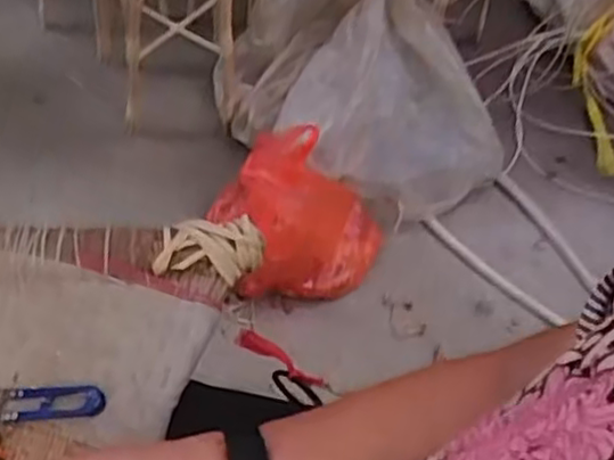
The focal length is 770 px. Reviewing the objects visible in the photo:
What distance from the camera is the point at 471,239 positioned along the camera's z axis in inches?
55.36

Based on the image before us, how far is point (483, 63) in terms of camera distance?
1.77 meters

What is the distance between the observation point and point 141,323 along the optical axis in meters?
0.55

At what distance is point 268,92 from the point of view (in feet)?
4.90

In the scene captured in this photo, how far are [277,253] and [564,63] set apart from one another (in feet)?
2.65

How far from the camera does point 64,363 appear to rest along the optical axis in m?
0.53

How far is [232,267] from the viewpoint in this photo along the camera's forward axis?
22.80 inches

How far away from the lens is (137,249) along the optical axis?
1.866 feet

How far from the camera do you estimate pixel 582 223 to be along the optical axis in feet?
4.92

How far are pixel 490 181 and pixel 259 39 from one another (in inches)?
20.17

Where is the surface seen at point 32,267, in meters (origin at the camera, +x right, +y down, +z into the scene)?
(-0.207, 0.026, 0.555)

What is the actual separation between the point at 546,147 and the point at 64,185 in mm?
930

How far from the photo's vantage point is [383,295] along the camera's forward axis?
1.26m

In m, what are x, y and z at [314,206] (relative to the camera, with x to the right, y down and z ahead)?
(0.008, -0.034, 1.264)

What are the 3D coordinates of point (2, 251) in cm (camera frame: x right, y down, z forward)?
(-23.0, 1.4, 55.7)

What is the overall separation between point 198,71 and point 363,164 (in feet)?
1.31

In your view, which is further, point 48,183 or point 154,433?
point 48,183

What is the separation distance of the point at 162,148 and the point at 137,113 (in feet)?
0.30

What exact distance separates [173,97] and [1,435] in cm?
104.5
